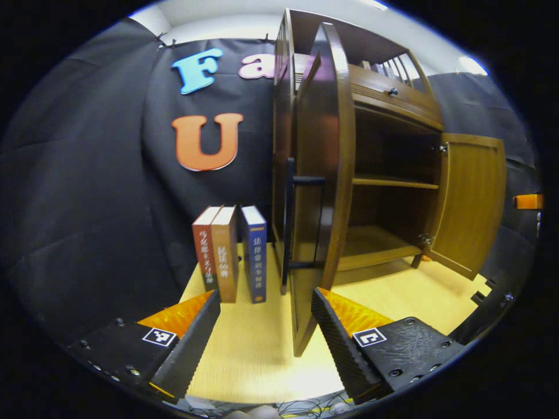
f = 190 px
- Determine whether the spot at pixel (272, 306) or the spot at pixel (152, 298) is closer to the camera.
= spot at pixel (272, 306)
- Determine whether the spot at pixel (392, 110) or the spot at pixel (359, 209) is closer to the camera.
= spot at pixel (392, 110)
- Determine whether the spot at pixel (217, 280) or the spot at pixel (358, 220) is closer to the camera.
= spot at pixel (217, 280)
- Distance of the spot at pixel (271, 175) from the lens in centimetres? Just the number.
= 85.3
